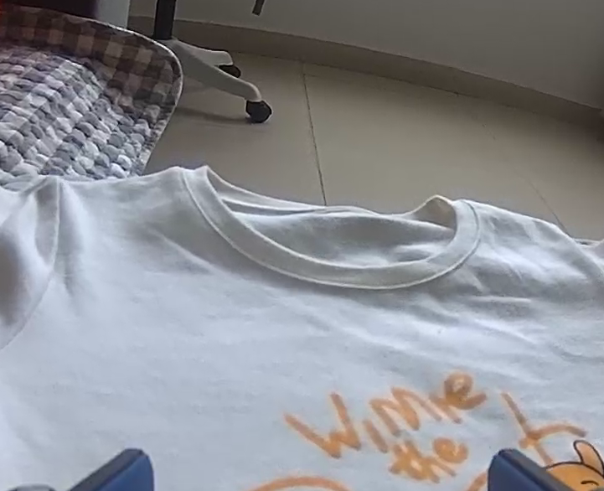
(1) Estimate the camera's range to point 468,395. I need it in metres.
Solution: 0.233 metres
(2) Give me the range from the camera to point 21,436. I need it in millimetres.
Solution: 171 millimetres
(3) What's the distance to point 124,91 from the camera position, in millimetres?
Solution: 628 millimetres
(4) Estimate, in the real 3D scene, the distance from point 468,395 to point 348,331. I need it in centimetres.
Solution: 5.5 centimetres
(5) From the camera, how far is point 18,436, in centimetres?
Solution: 17.1 centimetres
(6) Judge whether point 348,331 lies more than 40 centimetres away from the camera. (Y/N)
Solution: N
